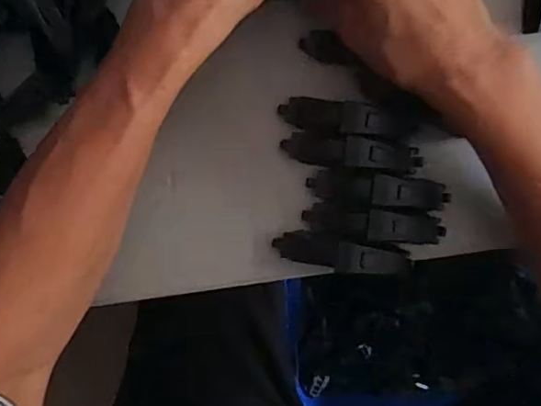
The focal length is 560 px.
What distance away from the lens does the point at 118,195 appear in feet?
0.929

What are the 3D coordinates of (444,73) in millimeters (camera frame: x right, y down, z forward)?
(84, -63, 275)

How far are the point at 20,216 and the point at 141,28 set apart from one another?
107mm

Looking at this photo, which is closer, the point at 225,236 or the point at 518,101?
the point at 518,101

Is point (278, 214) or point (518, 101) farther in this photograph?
point (278, 214)

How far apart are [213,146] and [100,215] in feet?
0.309

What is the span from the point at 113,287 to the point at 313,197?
0.436 feet

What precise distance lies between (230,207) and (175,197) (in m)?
0.034

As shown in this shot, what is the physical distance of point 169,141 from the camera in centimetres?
34.8

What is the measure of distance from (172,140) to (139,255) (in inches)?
2.91

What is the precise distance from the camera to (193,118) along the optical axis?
1.135ft

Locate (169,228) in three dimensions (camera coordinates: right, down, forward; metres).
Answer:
(-0.063, 0.016, 0.349)

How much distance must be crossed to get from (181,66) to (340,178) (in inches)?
4.67

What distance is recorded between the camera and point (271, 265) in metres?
0.346

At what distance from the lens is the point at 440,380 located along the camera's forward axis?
0.784 meters

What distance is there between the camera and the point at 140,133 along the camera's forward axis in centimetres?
27.5

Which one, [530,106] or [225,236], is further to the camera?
[225,236]

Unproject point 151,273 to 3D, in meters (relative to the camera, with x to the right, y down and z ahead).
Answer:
(-0.074, 0.044, 0.348)

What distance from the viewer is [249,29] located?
33.9 cm

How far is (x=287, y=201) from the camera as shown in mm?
344

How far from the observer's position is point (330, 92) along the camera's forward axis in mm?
342
